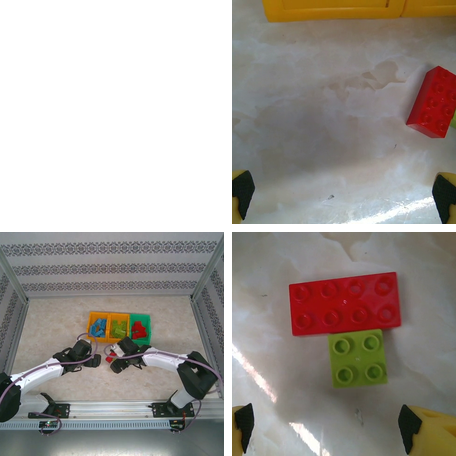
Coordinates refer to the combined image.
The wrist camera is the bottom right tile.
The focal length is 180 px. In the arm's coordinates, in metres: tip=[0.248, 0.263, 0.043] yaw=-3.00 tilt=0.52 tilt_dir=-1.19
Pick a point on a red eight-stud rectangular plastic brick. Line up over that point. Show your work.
Red eight-stud rectangular plastic brick: at (345, 303)
Spot straight below the gripper: (331, 399)
Offset right in the image ≈ 0.011 m
Offset up in the image ≈ 0.060 m
Image right, in the arm's axes = (cos(yaw), sin(yaw)) = (cos(-3.00), sin(-3.00)) = (-0.990, -0.141)
Image up, in the arm's axes = (-sin(yaw), cos(yaw)) = (0.141, -0.990)
Move = offset right · image right + offset up · image up = 0.011 · (-0.990, -0.141) + 0.060 · (0.141, -0.990) = (-0.002, -0.061) m
Target = tip + move = (0.248, 0.263) + (-0.002, -0.061) = (0.246, 0.202) m
Length of the move = √((-0.002)² + (-0.061)²) = 0.061 m
Lined up already (within 0.02 m)? 0.061 ≥ 0.02, so no
